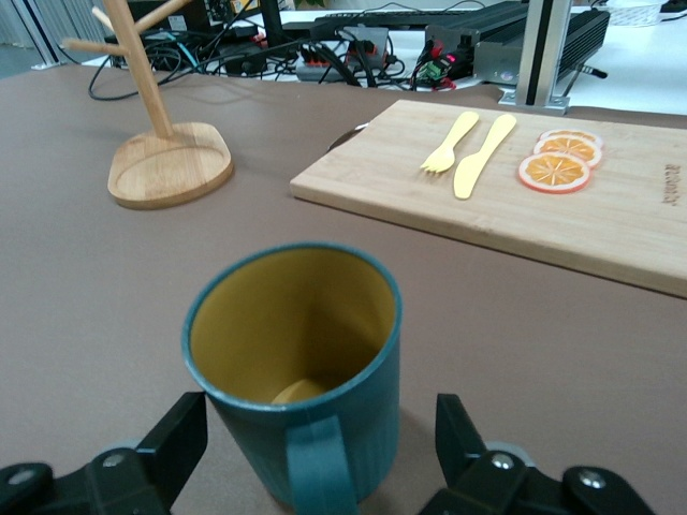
Estimate the gripper-frame move that brings the fingertips to the cup at (294, 354). Don't guess: give N/A if it isn't shown. left: 1.8 centimetres / up: 0.7 centimetres / forward: 6.0 centimetres
